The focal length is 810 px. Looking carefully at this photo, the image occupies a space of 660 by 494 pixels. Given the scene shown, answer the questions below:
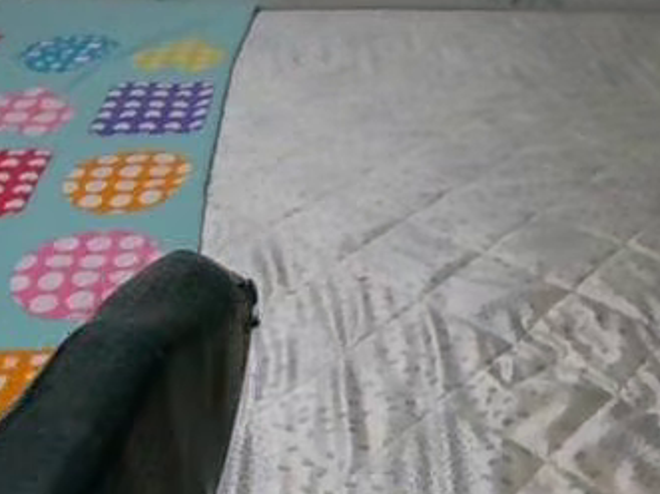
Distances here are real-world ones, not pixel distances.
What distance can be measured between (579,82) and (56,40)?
69.6 centimetres

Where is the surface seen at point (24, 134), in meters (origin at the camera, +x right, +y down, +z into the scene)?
(-0.323, -0.121, 0.937)

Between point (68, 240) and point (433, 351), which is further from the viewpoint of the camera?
point (68, 240)

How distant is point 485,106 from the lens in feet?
3.247

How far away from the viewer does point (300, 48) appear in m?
1.147

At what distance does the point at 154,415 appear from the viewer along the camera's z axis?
0.241 feet

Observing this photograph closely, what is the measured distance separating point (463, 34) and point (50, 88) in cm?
56.6

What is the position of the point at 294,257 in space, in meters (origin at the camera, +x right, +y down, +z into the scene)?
(-0.030, 0.010, 0.736)

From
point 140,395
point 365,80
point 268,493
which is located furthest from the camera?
point 365,80

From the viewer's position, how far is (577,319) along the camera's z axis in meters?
0.646

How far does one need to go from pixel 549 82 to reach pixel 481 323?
20.46 inches

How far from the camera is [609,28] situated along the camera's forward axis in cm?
122.2

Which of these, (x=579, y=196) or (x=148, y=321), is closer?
(x=148, y=321)

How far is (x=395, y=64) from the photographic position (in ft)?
3.611

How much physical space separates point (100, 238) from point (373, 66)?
1.580ft

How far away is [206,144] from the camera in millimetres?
919

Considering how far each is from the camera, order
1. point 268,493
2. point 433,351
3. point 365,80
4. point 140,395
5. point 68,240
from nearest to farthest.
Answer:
point 140,395, point 268,493, point 433,351, point 68,240, point 365,80

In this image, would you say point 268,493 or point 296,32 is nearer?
point 268,493

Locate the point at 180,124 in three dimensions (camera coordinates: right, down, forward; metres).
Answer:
(-0.165, -0.138, 0.954)

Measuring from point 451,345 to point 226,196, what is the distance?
1.009ft

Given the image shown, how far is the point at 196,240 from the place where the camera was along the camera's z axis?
2.513 feet

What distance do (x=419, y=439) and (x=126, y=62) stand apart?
0.726 meters

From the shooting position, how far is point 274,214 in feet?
2.618
